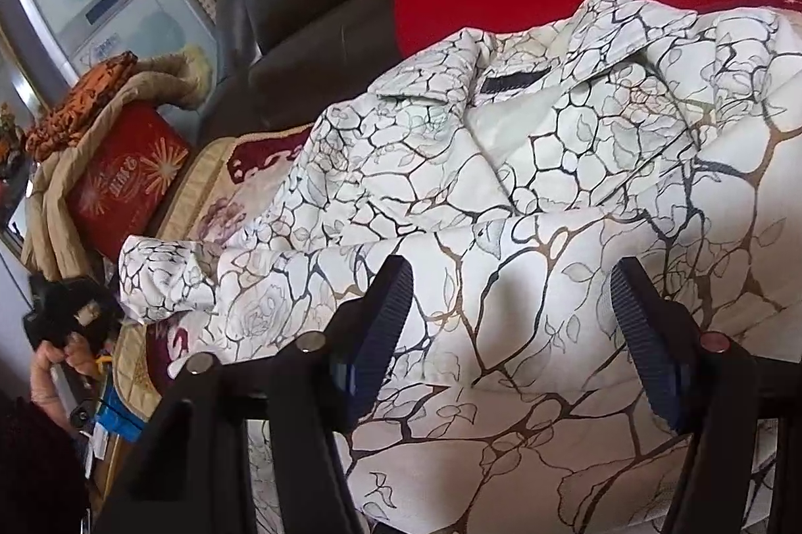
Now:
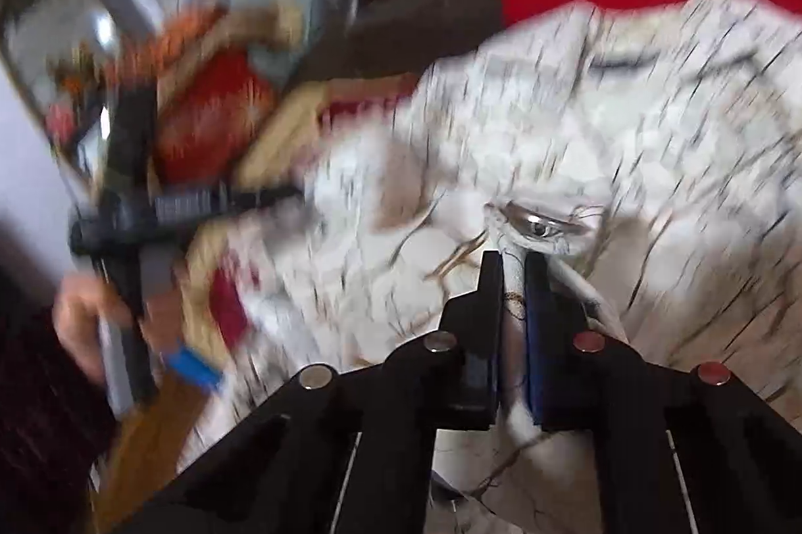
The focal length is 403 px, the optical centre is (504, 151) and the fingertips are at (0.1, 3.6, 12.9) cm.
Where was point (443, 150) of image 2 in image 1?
[340, 193]
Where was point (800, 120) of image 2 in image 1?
[699, 110]
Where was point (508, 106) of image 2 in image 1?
[402, 135]
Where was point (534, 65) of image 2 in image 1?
[426, 87]
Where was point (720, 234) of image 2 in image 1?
[625, 246]
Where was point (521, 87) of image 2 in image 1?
[414, 114]
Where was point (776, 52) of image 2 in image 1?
[667, 45]
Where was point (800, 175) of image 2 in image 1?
[707, 169]
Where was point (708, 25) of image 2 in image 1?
[598, 28]
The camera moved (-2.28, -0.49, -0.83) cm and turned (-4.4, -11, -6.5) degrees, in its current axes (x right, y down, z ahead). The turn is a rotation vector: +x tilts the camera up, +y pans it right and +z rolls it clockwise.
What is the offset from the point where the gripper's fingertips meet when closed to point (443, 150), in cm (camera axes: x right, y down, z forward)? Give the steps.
Same point in image 1: (340, 193)
Lens distortion: too large to triangulate
Estimated depth: about 34.8 cm
Right of the camera = (x - centre x) * depth / focal length = (443 - 504) * 34.8 / 403 = -5.3 cm
Down from the camera = (y - centre y) * depth / focal length = (150 - 151) * 34.8 / 403 = -0.1 cm
Offset = (right, down, depth) - fingertips = (-5.3, -0.1, 34.8) - (0.1, 3.6, 12.9) = (-5.4, -3.7, 21.9) cm
Would closing now pinch that exact spot? no
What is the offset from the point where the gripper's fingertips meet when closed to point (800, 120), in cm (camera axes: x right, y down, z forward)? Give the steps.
Same point in image 1: (699, 110)
Lens distortion: too large to triangulate
Estimated depth: about 17.9 cm
Right of the camera: about 16.5 cm
Down from the camera: about -1.8 cm
Offset = (right, down, depth) - fingertips = (16.5, -1.8, 17.9) - (0.1, 3.6, 12.9) = (16.4, -5.4, 5.0) cm
Would closing now pinch that exact spot? no
